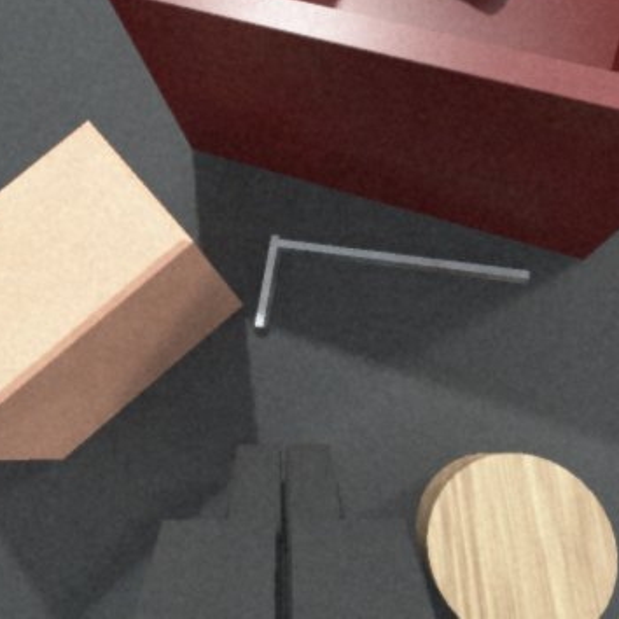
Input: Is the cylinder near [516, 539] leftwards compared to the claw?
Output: no
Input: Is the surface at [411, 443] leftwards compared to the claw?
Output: no
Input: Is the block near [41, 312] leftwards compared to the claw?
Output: yes
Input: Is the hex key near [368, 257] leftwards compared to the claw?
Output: no
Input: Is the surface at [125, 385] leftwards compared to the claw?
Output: yes
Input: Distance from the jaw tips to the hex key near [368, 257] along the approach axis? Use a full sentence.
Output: The forward offset of the hex key near [368, 257] from the gripper's fingertips along the gripper's axis is 3 centimeters.
